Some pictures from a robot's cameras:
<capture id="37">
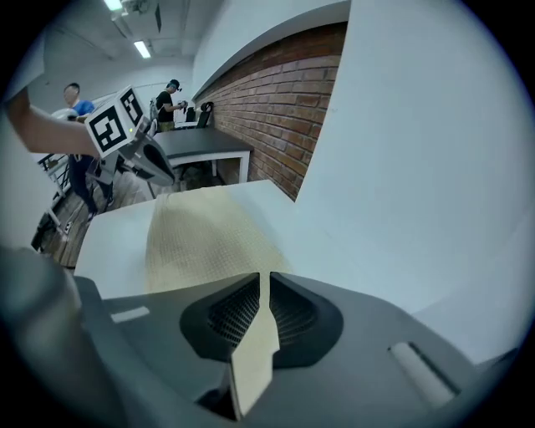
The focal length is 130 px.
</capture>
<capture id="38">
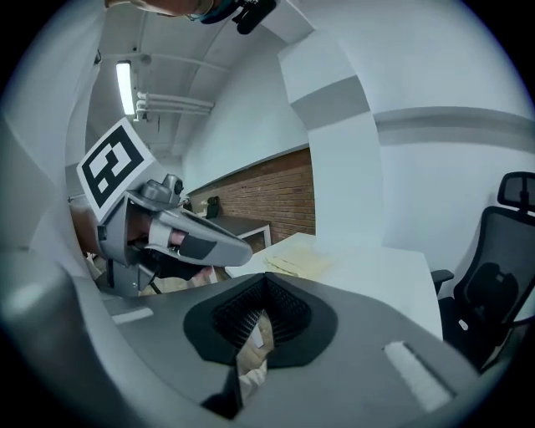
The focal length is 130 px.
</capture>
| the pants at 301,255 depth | 66.5 cm. |
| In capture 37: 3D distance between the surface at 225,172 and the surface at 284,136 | 116.4 cm. |
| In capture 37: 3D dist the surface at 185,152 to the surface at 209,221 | 64.3 cm. |
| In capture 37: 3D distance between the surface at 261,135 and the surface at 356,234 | 78.1 cm. |
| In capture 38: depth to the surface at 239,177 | 178.9 cm. |
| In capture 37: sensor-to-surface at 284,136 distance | 59.1 cm. |
